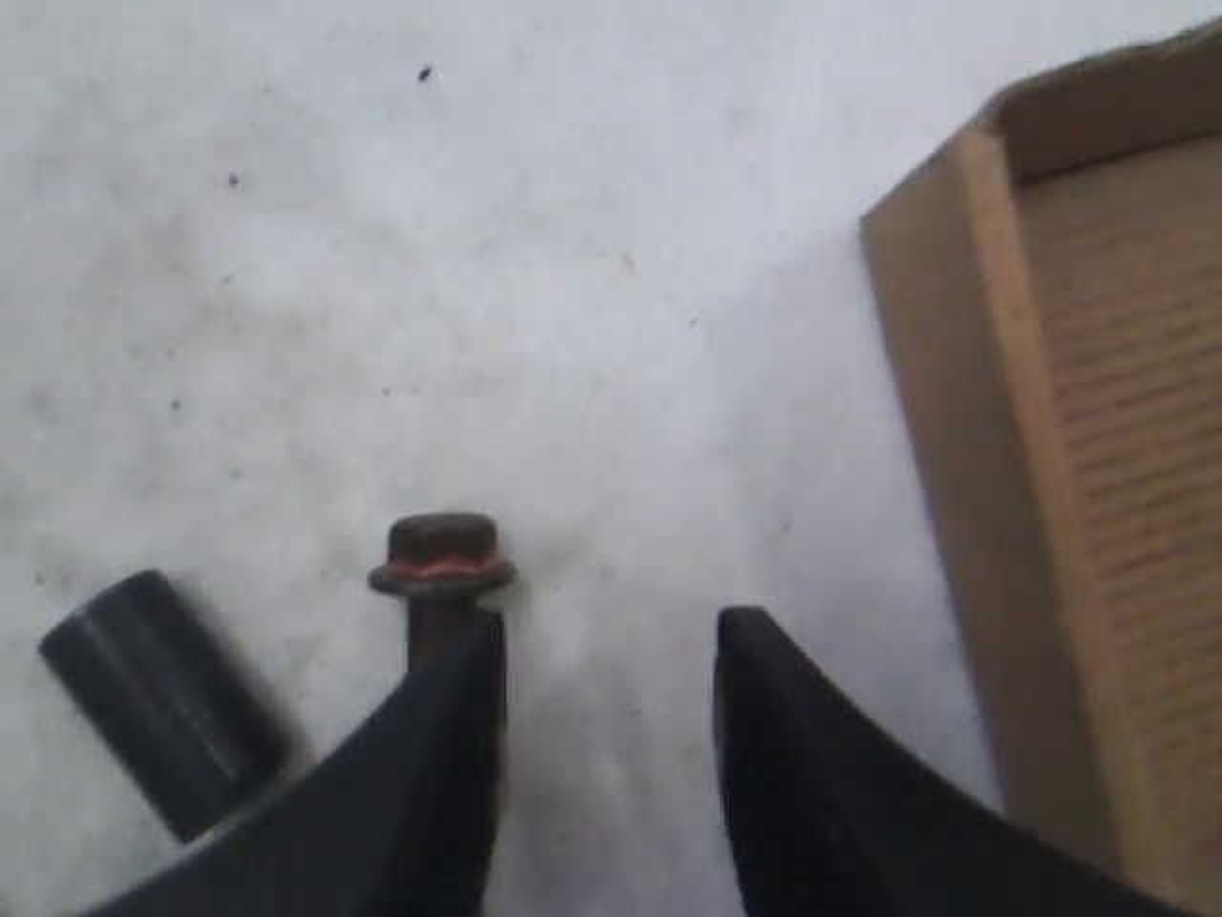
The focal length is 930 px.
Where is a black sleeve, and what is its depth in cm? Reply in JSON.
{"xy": [165, 698], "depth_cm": 12.7}
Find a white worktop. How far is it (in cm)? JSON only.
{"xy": [480, 230], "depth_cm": 14.7}
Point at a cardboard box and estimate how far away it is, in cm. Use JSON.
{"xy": [955, 438], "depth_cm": 13.1}
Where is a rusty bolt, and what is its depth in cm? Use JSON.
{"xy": [443, 556], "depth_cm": 13.0}
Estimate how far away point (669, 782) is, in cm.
14.7
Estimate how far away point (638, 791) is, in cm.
14.7
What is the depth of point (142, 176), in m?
0.144
